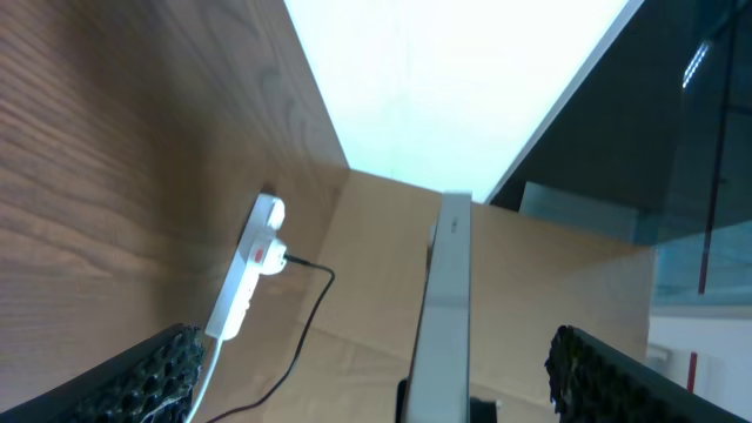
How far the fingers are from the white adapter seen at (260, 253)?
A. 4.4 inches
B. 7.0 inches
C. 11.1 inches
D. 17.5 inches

D

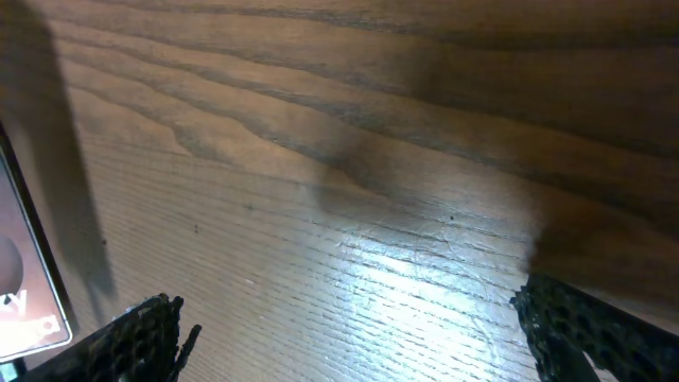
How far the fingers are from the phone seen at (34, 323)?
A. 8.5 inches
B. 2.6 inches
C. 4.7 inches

A

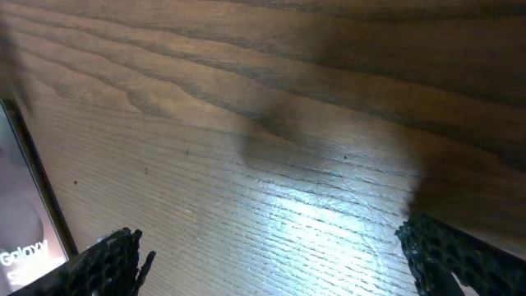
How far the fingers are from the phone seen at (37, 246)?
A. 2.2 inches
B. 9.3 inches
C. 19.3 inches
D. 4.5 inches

B

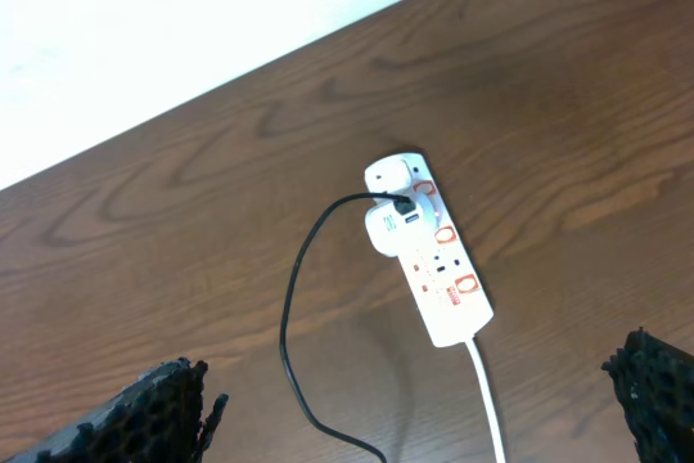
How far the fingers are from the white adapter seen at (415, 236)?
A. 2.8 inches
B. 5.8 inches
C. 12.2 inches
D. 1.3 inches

C

